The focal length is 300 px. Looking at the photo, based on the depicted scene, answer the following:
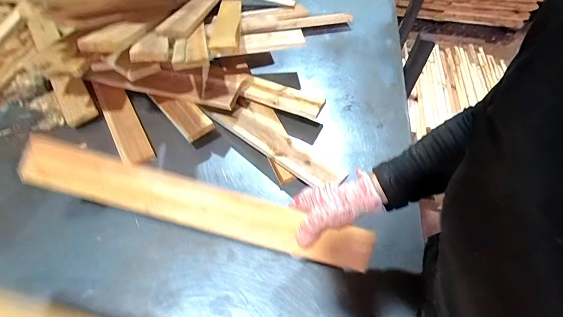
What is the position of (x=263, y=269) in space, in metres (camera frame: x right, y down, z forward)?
(-0.030, 0.179, 0.487)

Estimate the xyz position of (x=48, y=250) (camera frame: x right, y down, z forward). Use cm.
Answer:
(-38.2, 15.1, 49.4)

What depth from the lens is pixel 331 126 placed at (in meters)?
0.68

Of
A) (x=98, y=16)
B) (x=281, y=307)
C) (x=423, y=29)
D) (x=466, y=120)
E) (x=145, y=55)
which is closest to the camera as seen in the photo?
(x=466, y=120)

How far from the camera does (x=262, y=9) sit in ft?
3.09

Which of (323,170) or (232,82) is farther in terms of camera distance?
(232,82)

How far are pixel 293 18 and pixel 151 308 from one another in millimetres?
819

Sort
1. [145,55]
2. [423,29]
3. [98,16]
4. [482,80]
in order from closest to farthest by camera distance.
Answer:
[145,55] → [98,16] → [482,80] → [423,29]

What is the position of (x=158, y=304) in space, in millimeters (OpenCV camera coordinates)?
(-183, 217, 450)

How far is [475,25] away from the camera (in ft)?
6.65

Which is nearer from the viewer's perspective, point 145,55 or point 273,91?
point 145,55

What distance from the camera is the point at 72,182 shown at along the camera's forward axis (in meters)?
0.42

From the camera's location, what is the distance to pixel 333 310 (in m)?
0.45

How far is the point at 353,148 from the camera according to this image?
63.5 cm

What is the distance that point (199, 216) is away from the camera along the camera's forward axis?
414 mm

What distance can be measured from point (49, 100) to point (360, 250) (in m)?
0.73

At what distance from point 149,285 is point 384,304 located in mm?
359

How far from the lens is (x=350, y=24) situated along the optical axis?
0.90 m

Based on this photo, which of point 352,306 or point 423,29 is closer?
point 352,306

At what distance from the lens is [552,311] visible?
14.5 cm

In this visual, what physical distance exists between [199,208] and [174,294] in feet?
0.50

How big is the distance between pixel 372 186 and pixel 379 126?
314mm

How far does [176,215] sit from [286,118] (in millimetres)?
350
